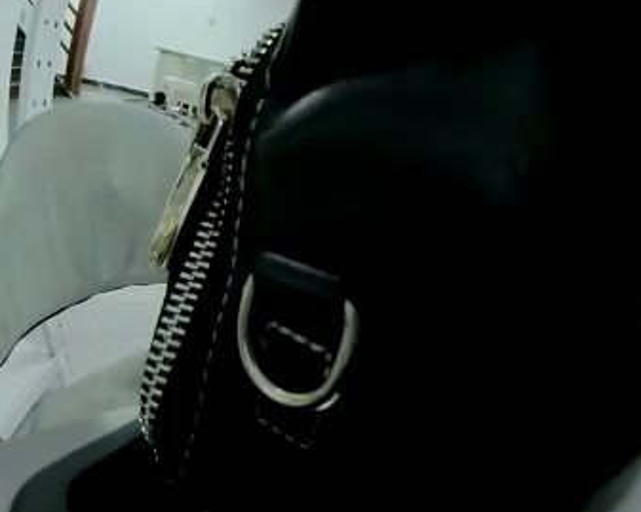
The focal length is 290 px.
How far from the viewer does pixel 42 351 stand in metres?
0.51

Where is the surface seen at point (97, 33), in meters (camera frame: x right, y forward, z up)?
(-2.934, 2.689, 3.055)

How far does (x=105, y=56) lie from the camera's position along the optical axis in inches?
113.16

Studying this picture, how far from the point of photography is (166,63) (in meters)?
3.09

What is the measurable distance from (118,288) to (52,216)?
0.509 ft

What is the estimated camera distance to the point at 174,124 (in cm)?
37.3

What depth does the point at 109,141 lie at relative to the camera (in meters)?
0.32

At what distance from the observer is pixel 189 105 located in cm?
317.3

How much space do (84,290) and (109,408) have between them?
0.572 feet

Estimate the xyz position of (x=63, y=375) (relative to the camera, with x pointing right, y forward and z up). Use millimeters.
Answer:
(-685, 569, -319)

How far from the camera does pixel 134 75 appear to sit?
3104 mm

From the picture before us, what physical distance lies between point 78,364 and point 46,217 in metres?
0.61

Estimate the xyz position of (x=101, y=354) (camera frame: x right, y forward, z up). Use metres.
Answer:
(-0.664, 0.712, -0.300)

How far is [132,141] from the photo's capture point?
13.32 inches

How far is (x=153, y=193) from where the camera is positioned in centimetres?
37.6
